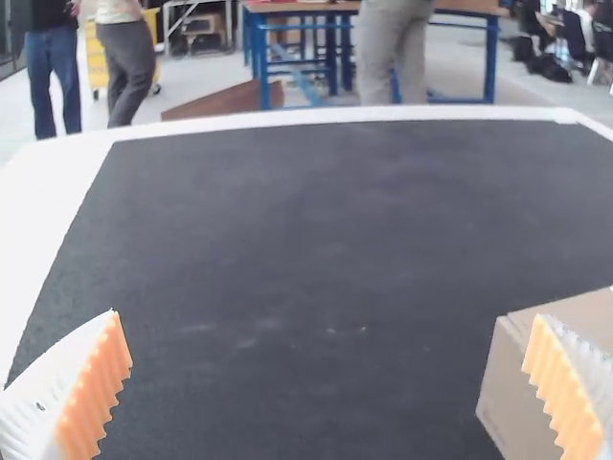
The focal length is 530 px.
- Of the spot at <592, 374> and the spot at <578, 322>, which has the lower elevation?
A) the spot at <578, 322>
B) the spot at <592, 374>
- A) the spot at <578, 322>
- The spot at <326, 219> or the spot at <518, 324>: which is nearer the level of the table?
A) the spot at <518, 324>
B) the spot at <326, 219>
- B) the spot at <326, 219>
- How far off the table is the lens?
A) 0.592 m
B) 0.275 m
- B) 0.275 m
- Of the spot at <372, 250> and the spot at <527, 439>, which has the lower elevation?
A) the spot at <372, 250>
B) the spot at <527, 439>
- A) the spot at <372, 250>
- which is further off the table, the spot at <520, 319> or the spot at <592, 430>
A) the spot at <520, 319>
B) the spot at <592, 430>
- B) the spot at <592, 430>
